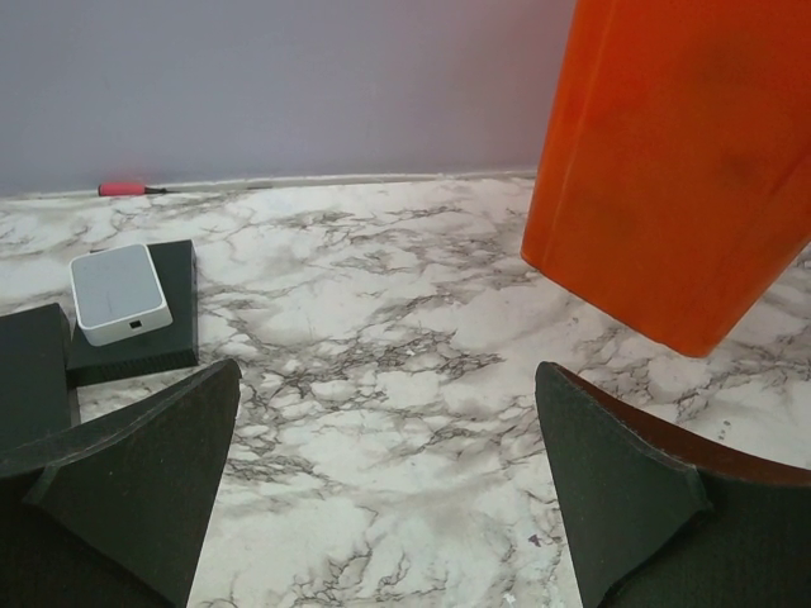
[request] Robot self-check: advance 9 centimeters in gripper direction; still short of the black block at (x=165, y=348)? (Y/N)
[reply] Y
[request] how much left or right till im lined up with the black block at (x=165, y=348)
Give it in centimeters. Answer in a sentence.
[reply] The side offset from the fingertips to the black block at (x=165, y=348) works out to 20.6 centimeters to the left.
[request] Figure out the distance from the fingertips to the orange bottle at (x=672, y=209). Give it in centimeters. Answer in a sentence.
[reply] The distance separating the orange bottle at (x=672, y=209) from the fingertips is 39.1 centimeters.
